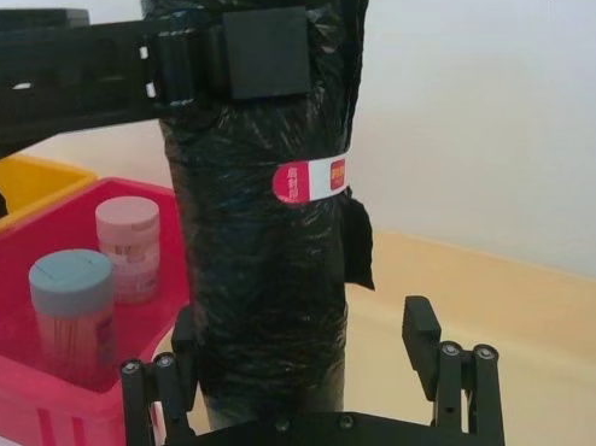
- the spot at pixel (171,421) camera distance: 5 inches
- the spot at pixel (385,428) ↔ the garbage bag at (262,226) distance: 2 inches
- the spot at pixel (293,204) depth estimate: 5 inches
- the garbage bag at (262,226) z-depth: 5 inches
- nearer of the spot at pixel (276,63) and the spot at pixel (474,194): the spot at pixel (276,63)
